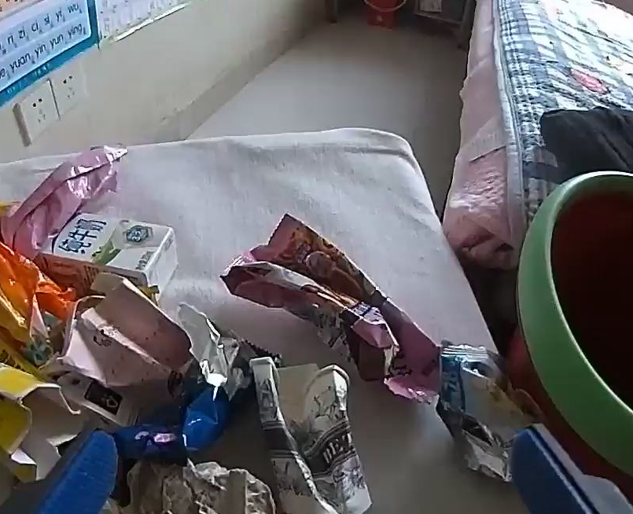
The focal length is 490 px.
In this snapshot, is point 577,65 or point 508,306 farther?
point 577,65

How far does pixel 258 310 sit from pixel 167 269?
71 millimetres

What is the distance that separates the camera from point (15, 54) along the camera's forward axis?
2.138 ft

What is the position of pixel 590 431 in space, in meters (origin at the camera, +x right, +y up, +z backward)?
(0.138, -0.085, -0.204)

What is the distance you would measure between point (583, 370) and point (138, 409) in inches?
9.45

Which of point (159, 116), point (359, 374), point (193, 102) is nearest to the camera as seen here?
point (359, 374)

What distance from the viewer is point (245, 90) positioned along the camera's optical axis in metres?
1.529

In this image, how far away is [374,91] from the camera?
161.4 cm

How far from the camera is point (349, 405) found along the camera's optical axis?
28.8cm

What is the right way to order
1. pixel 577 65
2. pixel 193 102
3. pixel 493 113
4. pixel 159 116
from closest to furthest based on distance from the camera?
pixel 493 113, pixel 577 65, pixel 159 116, pixel 193 102

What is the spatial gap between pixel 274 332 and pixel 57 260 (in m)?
0.160

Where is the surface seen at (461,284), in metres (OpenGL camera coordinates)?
(0.114, -0.020, -0.369)

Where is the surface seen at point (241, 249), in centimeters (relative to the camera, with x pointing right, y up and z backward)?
(-5.9, 0.6, -37.6)

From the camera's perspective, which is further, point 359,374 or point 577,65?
point 577,65

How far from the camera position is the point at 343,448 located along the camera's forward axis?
223 millimetres

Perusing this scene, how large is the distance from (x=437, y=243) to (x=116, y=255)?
0.253m

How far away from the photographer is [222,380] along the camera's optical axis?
0.241m

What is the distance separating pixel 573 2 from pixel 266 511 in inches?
65.99

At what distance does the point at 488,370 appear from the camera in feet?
0.907

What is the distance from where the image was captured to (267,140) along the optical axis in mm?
479

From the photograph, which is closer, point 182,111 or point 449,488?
point 449,488

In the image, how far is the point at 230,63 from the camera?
143.2 centimetres

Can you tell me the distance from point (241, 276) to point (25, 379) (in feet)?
0.464
